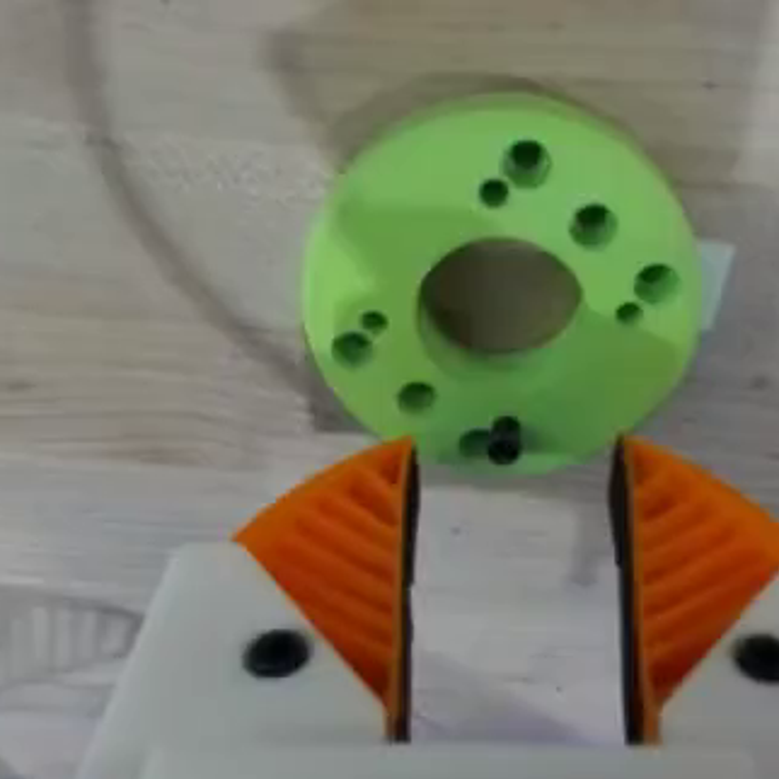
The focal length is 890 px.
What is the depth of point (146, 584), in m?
0.27
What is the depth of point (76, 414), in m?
0.23
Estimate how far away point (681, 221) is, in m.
0.18
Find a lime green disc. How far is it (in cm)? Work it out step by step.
Position in the image: (501, 168)
Edge pixels: (306, 284), (697, 284)
Apparent span = 697 − 306 = 391 px
Actual span ≈ 8.5 cm
Distance = focal length × actual span ÷ apparent span = 890 × 8.5 ÷ 391 = 19.3 cm
